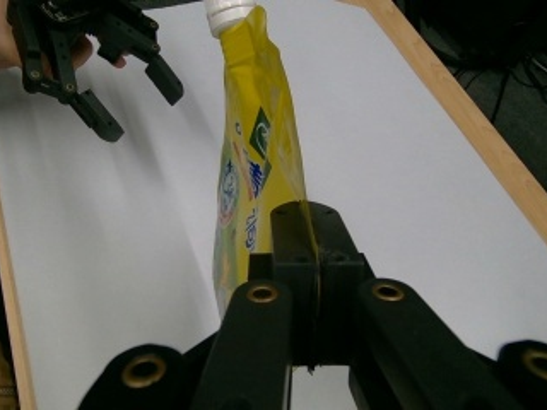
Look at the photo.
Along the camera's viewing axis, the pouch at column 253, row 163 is 13 centimetres out.
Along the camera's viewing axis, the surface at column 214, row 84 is 44 centimetres out.
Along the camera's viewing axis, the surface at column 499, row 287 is 38 centimetres out.
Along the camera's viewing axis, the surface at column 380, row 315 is 6 centimetres out.
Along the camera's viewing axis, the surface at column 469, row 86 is 153 centimetres out.
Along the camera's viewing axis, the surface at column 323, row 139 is 43 centimetres out.
